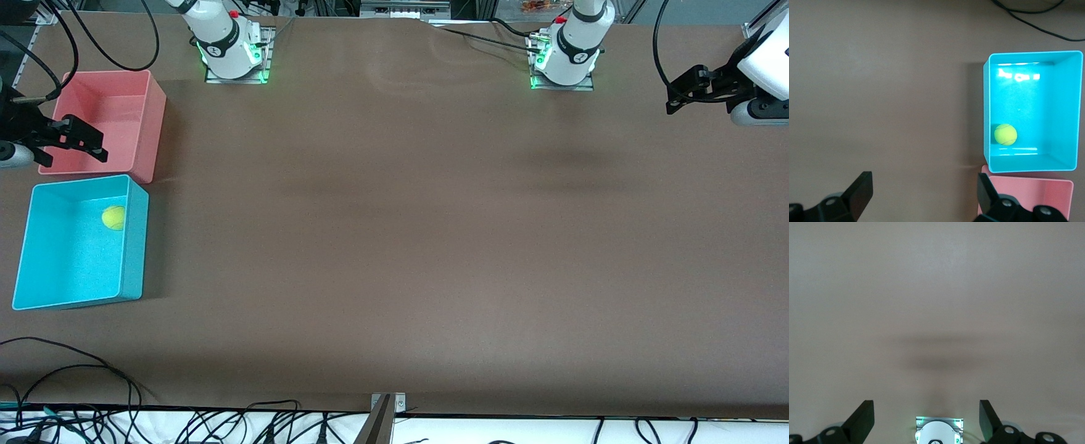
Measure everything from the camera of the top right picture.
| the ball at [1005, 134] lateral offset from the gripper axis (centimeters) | right: 21.2 |
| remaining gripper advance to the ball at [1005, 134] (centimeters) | 35.9 |
